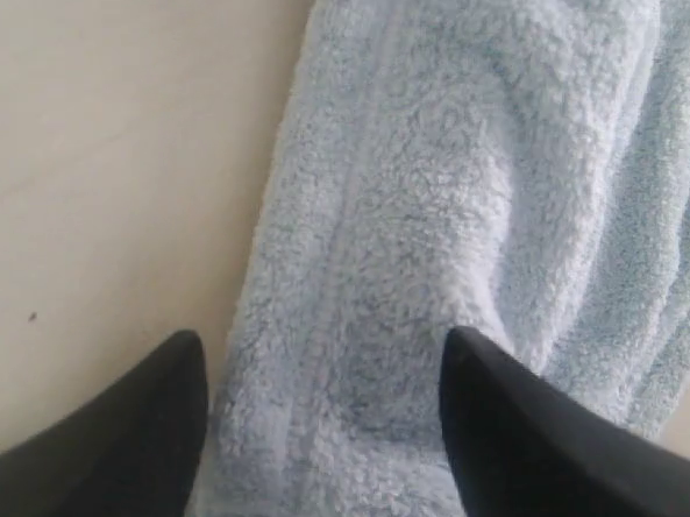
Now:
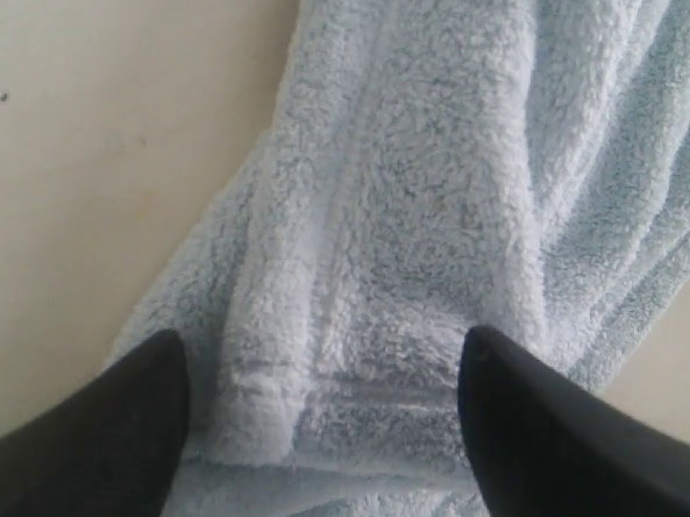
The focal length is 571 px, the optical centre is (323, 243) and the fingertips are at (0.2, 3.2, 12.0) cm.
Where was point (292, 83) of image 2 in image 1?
[266, 227]
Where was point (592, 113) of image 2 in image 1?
[585, 222]
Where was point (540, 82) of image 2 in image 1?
[528, 200]
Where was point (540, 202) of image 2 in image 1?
[546, 311]
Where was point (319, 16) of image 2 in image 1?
[289, 167]
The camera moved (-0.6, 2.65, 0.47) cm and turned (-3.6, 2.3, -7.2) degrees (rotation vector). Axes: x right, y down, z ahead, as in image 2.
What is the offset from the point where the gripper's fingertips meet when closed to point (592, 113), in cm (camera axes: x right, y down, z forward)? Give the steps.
Match in image 1: (585, 222)
Lens distortion: small
Without the rotation = (585, 222) rotated by (3.6, -2.3, 7.2) degrees = (561, 218)
Parallax in y = 218 - 113 = 105 px
Pixels from centre = 218 - 243 = -25 px
Depth = (focal length × move down - pixels from centre × move ahead) / parallax = (571 × 2.65 - (-25) × 0.47) / 105 = (1513.15 - (-11.75)) / 105 = 1524.9 / 105 = 14.5 cm
Right of the camera = (x - centre x) × depth / focal length = (592 - 323) × 14.5 / 571 = 6.8 cm
Down from the camera = (y - centre y) × depth / focal length = (113 - 243) × 14.5 / 571 = -3.3 cm
Offset = (right, down, depth) - fingertips = (6.8, -3.3, 14.5) - (0.2, 3.2, 12.0) = (6.6, -6.5, 2.5) cm
Between the fingers? no
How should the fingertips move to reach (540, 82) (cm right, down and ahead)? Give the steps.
Match in image 1: (528, 200)
Lens distortion: small
Without the rotation = (528, 200) rotated by (3.6, -2.3, 7.2) degrees = (509, 189)
Parallax in y = 189 - 82 = 107 px
Pixels from centre = 189 - 243 = -54 px
Depth = (focal length × move down - pixels from centre × move ahead) / parallax = (571 × 2.65 - (-54) × 0.47) / 107 = (1513.15 - (-25.38)) / 107 = 1538.53 / 107 = 14.4 cm
Right of the camera = (x - centre x) × depth / focal length = (540 - 323) × 14.4 / 571 = 5.5 cm
Down from the camera = (y - centre y) × depth / focal length = (82 - 243) × 14.4 / 571 = -4.1 cm
Offset = (right, down, depth) - fingertips = (5.5, -4.1, 14.4) - (0.2, 3.2, 12.0) = (5.3, -7.3, 2.4) cm
Between the fingers? no
